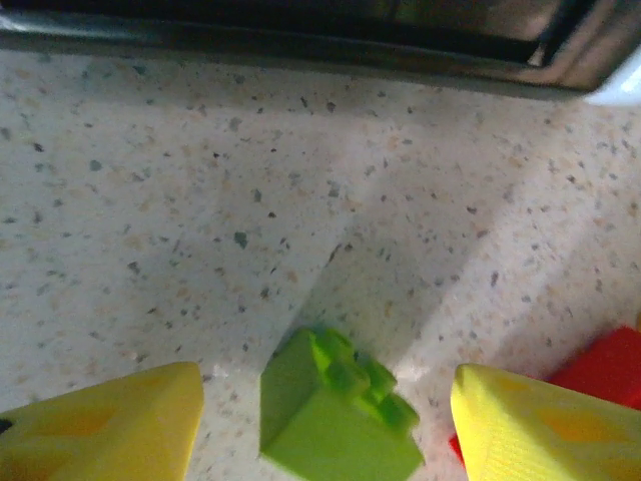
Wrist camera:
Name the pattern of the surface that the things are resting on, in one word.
Speckled
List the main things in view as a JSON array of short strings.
["green toy brick", "red block", "two yellow gripper fingers", "dark shiny object", "speckled surface"]
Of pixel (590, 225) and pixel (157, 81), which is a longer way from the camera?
pixel (590, 225)
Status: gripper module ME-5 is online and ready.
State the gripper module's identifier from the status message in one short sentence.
The gripper module is ME-5.
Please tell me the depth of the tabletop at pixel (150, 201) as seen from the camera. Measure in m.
0.096 m
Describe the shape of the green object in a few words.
Blocky, with round studs
